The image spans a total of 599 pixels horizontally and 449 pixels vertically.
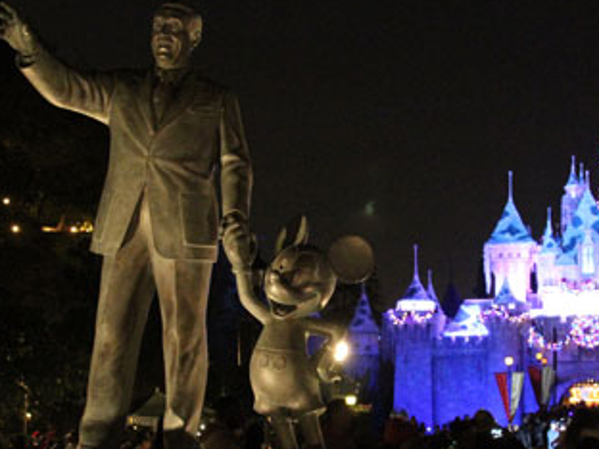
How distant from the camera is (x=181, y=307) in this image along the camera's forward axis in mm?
5923

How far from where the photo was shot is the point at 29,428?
102 ft

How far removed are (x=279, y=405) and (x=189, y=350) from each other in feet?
1.84

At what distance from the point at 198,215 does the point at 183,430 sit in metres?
1.05

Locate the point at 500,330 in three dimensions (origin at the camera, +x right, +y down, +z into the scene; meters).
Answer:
(9.85, 5.23, 59.38)

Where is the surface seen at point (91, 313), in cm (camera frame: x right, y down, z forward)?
(-325, 140, 1912)

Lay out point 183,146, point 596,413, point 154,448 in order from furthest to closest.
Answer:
point 154,448, point 596,413, point 183,146

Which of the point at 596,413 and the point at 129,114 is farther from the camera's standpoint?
the point at 596,413

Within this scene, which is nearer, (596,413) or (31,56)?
(31,56)

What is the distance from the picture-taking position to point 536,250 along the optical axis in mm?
65017

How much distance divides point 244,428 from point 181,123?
387cm

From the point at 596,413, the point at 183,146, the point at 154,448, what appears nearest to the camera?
the point at 183,146

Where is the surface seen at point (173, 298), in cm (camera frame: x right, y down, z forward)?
(-61, 36, 593)

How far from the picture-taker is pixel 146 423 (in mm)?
18151

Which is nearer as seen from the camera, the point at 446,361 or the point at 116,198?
the point at 116,198

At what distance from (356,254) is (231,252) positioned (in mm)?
679

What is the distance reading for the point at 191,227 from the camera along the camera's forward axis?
5.93 meters

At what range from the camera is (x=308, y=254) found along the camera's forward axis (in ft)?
20.2

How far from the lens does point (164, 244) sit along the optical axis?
19.4ft

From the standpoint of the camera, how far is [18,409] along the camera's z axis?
2122 centimetres

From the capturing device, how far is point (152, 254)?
19.7 ft

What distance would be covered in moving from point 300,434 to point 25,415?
709 inches

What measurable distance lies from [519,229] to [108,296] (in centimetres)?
6108
